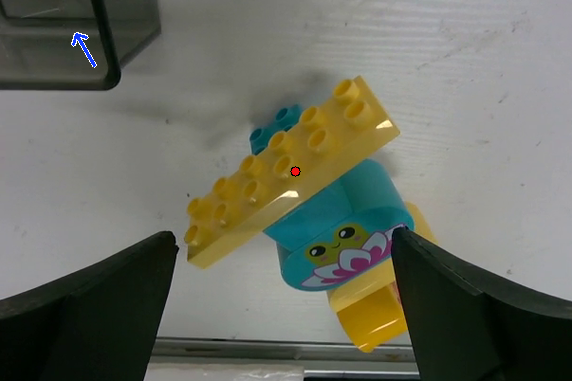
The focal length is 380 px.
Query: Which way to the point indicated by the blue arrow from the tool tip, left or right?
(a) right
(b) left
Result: b
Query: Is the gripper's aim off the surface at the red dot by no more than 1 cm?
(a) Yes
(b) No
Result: b
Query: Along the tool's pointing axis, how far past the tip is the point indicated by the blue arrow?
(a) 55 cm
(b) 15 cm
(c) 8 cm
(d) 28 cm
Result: c
